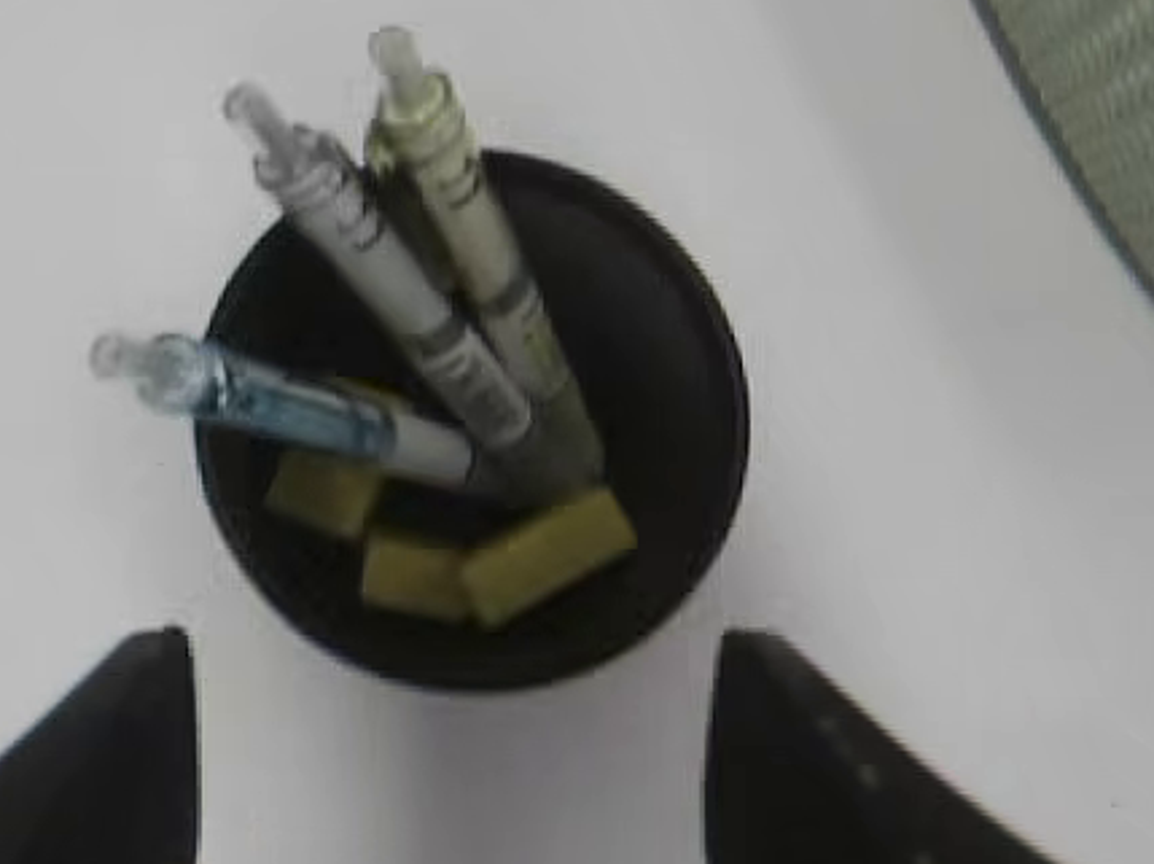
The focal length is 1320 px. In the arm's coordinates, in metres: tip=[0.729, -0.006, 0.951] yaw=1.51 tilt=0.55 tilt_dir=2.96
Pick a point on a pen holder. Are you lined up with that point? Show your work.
Pen holder: at (638, 313)
Where the gripper would land: (404, 702)
Error right in the image: about 0.038 m
Error up in the image: about 0.061 m
Image right, in the arm's axes = (cos(yaw), sin(yaw)) = (cos(1.51), sin(1.51)) = (0.061, 0.998)
Image up, in the arm's axes = (-sin(yaw), cos(yaw)) = (-0.998, 0.061)
Move = error right * image right + error up * image up = 0.038 * (0.061, 0.998) + 0.061 * (-0.998, 0.061) = (-0.059, 0.042) m
Target = tip + move = (0.729, -0.006) + (-0.059, 0.042) = (0.670, 0.036) m
Length of the move = sqrt((-0.059)^2 + 0.042^2) = 0.072 m
Lined up (within 0.02 m)? 0.072 >= 0.02, so no
